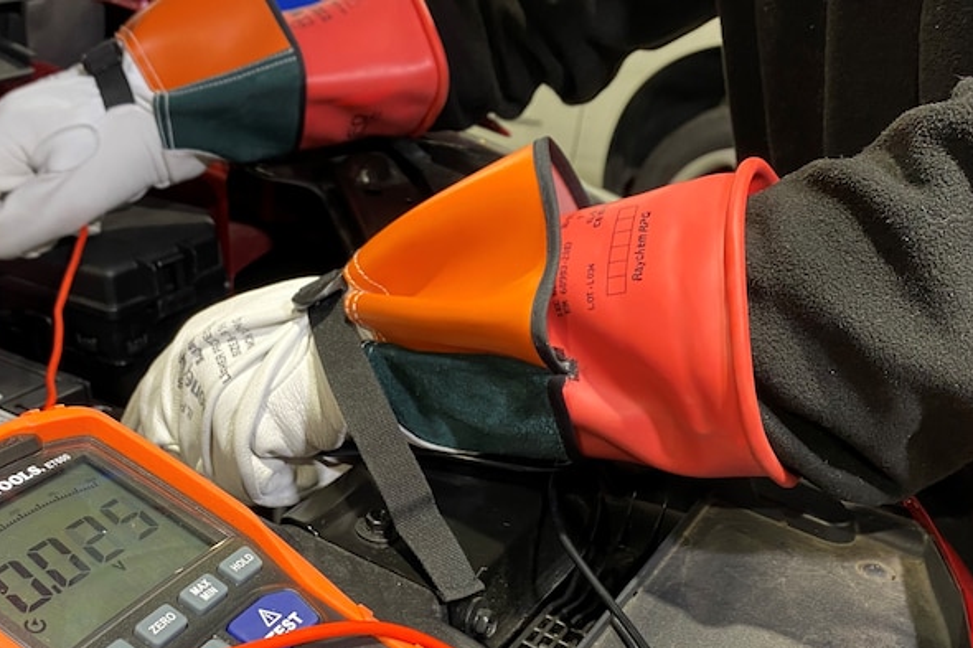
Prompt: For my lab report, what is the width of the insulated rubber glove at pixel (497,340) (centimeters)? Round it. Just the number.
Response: 12

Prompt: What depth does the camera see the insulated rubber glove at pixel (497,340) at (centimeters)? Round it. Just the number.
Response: 66

